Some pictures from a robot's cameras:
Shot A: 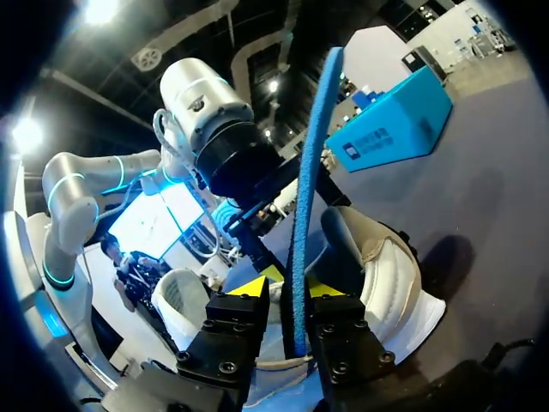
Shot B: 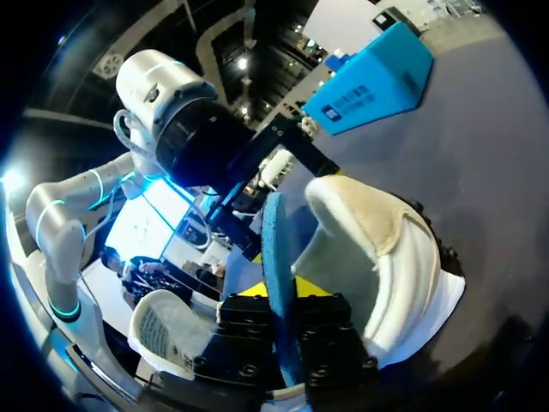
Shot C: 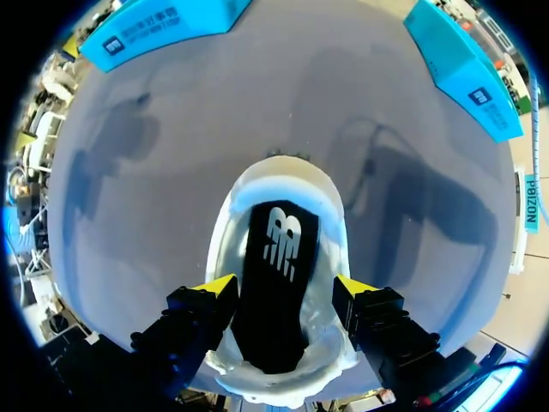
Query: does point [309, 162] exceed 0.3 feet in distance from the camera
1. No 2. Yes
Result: 2
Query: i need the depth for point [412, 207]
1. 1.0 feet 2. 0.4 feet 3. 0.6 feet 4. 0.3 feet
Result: 3
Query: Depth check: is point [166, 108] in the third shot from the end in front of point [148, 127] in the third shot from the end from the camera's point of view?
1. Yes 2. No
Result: 1
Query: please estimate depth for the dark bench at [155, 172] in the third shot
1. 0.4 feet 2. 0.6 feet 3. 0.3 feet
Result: 2
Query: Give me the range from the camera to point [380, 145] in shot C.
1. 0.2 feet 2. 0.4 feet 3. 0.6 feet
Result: 3
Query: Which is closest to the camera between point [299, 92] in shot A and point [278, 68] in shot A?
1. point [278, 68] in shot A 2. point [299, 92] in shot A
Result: 1
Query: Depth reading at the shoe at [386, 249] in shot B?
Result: 0.2 feet.
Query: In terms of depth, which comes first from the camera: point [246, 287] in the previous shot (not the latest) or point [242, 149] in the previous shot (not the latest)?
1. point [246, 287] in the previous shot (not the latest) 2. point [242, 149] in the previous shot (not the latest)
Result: 2
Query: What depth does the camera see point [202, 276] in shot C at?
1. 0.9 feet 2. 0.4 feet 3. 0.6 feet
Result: 3
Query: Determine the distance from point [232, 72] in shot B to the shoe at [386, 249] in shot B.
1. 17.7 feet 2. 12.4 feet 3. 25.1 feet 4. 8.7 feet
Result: 3
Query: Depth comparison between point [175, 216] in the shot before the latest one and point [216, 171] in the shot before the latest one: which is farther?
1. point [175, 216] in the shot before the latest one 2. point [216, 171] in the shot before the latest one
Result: 1
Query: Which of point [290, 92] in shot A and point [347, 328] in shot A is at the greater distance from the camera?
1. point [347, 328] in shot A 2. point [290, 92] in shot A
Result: 2
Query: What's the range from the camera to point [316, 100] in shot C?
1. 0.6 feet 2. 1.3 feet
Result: 1
